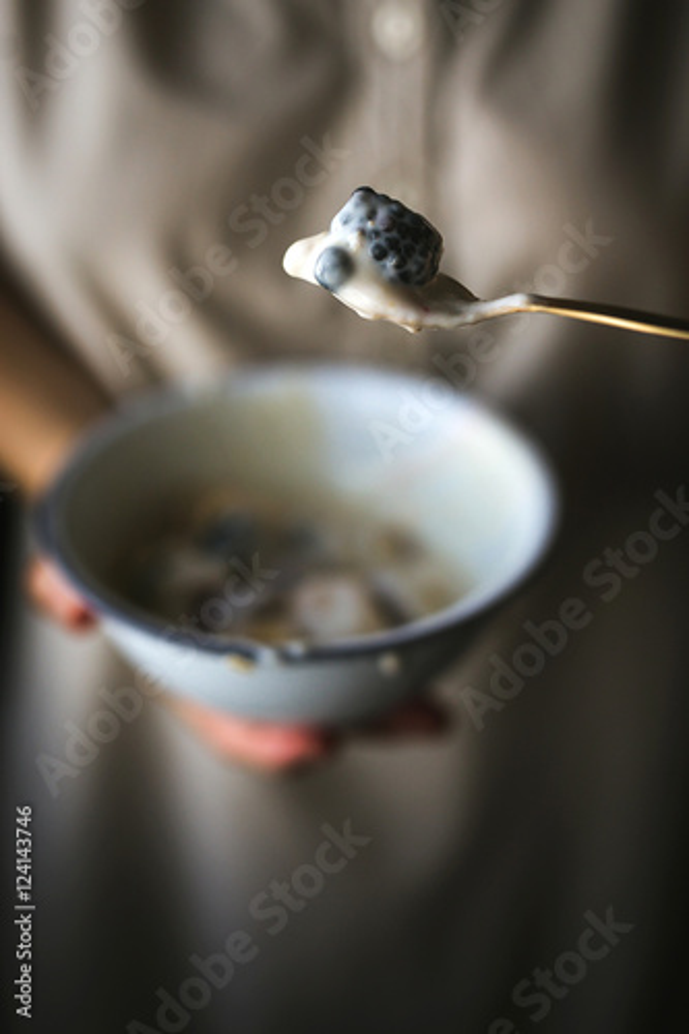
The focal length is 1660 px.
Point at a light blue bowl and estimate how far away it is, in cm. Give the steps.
Location: (307, 462)
Edge pixels: (38, 536), (555, 507)
Apparent size = √((555 - 38)² + (536 - 507)²) = 518 px
Real size ≈ 14.3 cm
Distance = focal length × real size / apparent size = 1660 × 14.3 / 518 = 45.8 cm
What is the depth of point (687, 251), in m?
0.469
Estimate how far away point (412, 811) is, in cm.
54.9
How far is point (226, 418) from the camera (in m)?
0.478
